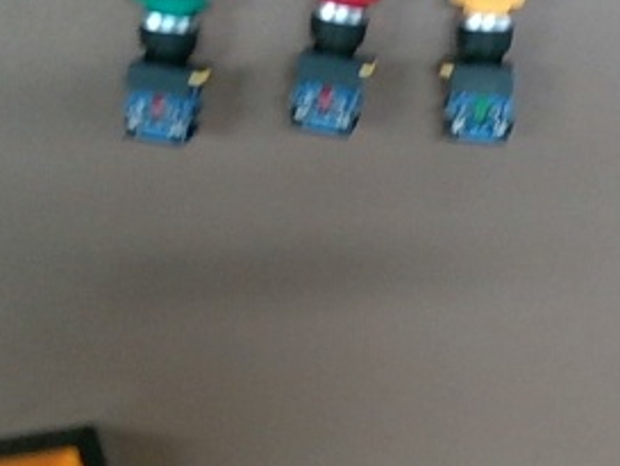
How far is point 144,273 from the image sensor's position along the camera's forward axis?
0.54 m

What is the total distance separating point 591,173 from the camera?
1.583ft

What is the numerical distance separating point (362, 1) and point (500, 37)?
0.07m

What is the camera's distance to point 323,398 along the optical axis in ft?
1.79

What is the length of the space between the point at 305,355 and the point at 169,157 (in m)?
0.14

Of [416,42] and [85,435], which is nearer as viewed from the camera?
[416,42]

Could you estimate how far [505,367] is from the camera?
0.52m

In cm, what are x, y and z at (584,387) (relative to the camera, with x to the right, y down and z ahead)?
(16.8, 9.5, 52.0)

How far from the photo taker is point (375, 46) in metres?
0.48

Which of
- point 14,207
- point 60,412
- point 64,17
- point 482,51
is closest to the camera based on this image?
point 482,51

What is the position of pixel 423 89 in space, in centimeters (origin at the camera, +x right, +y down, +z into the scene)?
(6.3, -7.9, 48.4)

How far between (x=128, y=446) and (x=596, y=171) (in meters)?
0.33

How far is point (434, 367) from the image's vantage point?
0.53 m

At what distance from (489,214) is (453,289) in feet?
0.17

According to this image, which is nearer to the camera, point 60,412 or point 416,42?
point 416,42

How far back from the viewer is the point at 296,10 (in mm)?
481

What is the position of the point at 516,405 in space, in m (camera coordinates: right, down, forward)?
(0.128, 0.107, 0.530)

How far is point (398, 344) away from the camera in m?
0.53

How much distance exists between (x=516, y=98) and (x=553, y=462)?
232 mm

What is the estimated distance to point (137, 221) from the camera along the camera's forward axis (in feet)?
1.74

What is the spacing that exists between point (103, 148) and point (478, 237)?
21.7 cm

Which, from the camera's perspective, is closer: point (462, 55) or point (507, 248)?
point (462, 55)

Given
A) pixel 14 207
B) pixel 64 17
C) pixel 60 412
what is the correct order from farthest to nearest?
pixel 60 412 > pixel 14 207 > pixel 64 17
